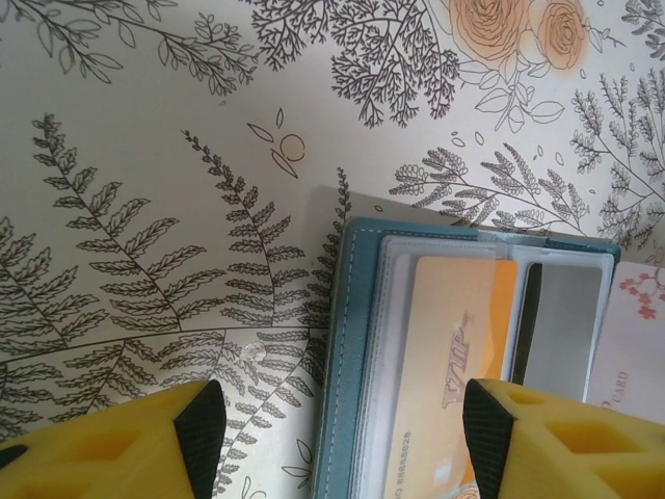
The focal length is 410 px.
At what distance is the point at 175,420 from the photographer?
2.79 inches

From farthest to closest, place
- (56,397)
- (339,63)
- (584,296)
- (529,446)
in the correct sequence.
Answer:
(584,296) → (339,63) → (56,397) → (529,446)

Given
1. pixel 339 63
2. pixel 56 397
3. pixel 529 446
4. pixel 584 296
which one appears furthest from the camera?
pixel 584 296

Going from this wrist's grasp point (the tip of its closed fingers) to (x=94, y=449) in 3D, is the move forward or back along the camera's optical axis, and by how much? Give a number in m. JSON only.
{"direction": "back", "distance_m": 0.024}

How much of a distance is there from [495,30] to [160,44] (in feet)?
0.37

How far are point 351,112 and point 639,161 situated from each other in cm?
16.5

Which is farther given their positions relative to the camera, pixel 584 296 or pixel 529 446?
pixel 584 296

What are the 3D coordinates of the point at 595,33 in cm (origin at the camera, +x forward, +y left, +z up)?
(16.8, -10.9, 9.1)

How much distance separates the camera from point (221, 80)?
10.0cm

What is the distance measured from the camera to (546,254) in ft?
0.51

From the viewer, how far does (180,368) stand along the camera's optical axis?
105 millimetres

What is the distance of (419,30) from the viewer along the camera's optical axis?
12.6 cm

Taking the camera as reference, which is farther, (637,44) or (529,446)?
(637,44)

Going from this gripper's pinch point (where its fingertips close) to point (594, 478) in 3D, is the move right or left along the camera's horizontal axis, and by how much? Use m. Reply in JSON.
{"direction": "right", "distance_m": 0.033}

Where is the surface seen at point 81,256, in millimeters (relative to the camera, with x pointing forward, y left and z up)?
(91, 58, -1)

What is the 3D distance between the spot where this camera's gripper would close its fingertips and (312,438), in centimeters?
4.3

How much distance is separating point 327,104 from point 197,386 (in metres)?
0.08

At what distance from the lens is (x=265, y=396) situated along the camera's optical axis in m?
0.12

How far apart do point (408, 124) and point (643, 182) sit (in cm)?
15.0

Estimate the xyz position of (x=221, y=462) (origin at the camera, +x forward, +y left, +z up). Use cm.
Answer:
(11.4, 3.2, -6.0)

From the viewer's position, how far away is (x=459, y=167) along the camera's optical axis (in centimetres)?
14.2

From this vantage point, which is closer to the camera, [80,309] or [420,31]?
[80,309]

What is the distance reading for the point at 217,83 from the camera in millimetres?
100

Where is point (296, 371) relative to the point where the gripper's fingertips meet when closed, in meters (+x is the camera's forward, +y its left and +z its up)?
(0.028, 0.014, -0.002)

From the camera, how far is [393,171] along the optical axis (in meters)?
0.13

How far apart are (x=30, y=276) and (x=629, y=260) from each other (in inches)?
9.70

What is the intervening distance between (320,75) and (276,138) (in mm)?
22
